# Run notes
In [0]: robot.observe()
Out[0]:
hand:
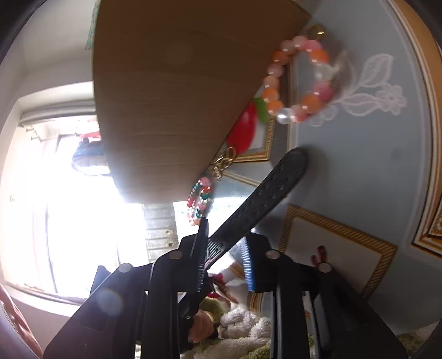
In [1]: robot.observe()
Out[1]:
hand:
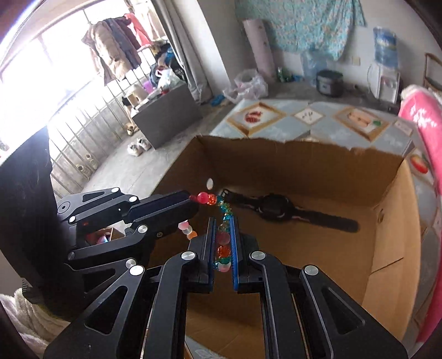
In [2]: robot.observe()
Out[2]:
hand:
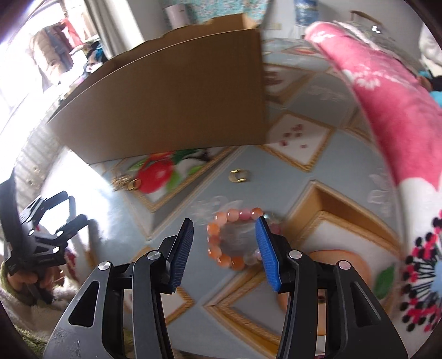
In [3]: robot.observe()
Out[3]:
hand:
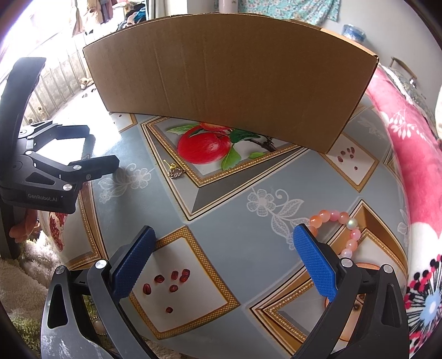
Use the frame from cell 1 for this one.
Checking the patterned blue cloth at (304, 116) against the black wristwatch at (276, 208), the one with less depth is the black wristwatch.
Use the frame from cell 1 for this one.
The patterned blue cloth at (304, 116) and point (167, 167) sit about 1.1 metres from each other.
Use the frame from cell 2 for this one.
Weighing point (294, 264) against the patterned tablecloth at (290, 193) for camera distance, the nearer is point (294, 264).
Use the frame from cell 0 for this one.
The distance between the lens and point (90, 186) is 1.9 metres.
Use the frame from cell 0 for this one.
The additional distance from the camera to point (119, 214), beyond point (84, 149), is 0.5 metres.
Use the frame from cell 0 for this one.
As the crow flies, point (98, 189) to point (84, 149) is 0.7 metres.
